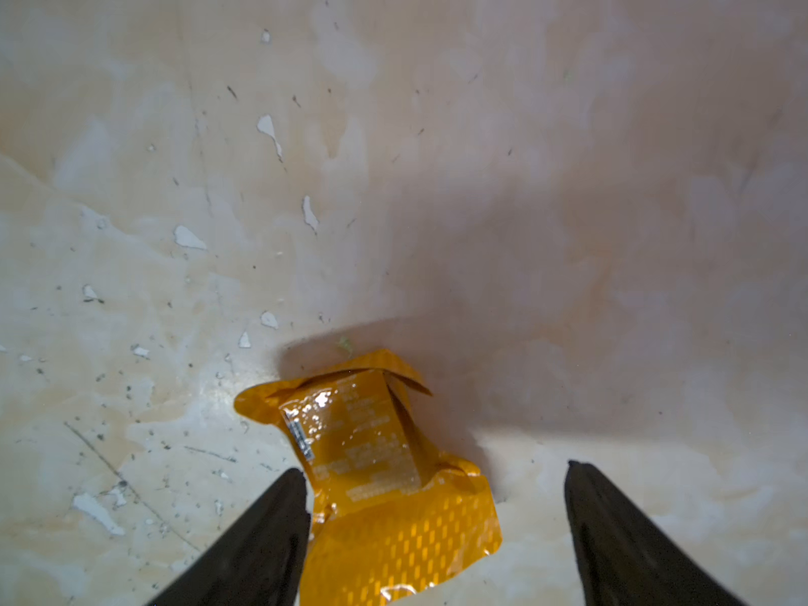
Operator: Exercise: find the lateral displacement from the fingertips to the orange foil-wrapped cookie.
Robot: left by 0.012 m
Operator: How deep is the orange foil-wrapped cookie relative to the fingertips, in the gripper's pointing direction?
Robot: 0.010 m
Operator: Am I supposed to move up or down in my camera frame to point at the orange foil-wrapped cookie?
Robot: down
